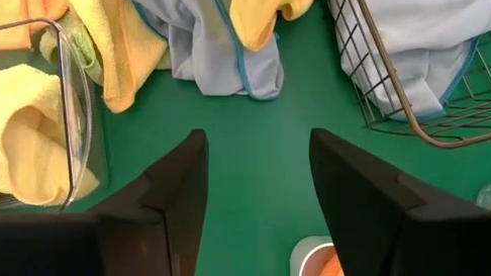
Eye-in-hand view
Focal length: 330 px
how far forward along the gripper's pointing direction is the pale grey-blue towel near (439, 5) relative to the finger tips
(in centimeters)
23.9 centimeters
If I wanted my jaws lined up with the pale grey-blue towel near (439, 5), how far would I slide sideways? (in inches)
7.9 inches to the right
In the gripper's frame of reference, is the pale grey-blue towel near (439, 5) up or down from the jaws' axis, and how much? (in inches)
1.0 inches up
